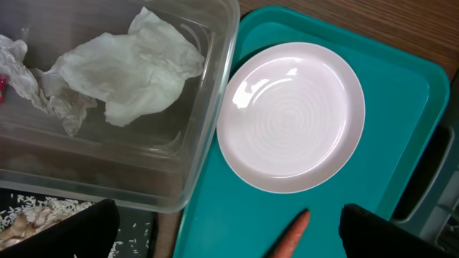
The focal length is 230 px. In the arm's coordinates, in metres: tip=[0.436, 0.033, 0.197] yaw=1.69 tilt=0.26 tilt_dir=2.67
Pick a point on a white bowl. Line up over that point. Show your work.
White bowl: pixel (290, 122)
Where the gripper would land: (211, 142)
Error right in the image ~ 0.107 m
Error up in the image ~ -0.005 m (measured parallel to the ground, though from here the point appears above the landing spot)
Image right, in the arm's axes = (cos(yaw), sin(yaw)) = (cos(1.69), sin(1.69)) = (-0.119, 0.993)
Image up, in the arm's axes = (-sin(yaw), cos(yaw)) = (-0.993, -0.119)
Move = error right * image right + error up * image up = 0.107 * (-0.119, 0.993) + (-0.005) * (-0.993, -0.119) = (-0.008, 0.107) m
Target = tip + move = (0.436, 0.033) + (-0.008, 0.107) = (0.428, 0.140) m
Distance to move = sqrt((-0.008)**2 + 0.107**2) = 0.107 m
Lined up before the move (within 0.02 m)? 0.107 >= 0.02, so no
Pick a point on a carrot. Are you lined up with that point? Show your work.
Carrot: pixel (287, 247)
Where the gripper would land: (211, 142)
Error right in the image ~ 0.112 m
Error up in the image ~ -0.183 m
Image right, in the arm's axes = (cos(yaw), sin(yaw)) = (cos(1.69), sin(1.69)) = (-0.119, 0.993)
Image up, in the arm's axes = (-sin(yaw), cos(yaw)) = (-0.993, -0.119)
Move = error right * image right + error up * image up = 0.112 * (-0.119, 0.993) + (-0.183) * (-0.993, -0.119) = (0.168, 0.133) m
Target = tip + move = (0.436, 0.033) + (0.168, 0.133) = (0.604, 0.166) m
Distance to move = sqrt(0.168**2 + 0.133**2) = 0.214 m
Lined up (within 0.02 m)? 0.214 >= 0.02, so no
